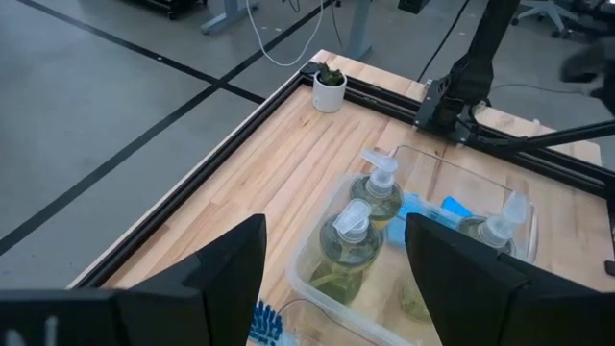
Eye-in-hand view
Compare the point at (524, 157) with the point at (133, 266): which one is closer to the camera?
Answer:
the point at (133, 266)
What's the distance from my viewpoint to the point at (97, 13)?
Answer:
2702 mm
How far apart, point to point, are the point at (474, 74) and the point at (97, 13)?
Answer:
3269 mm
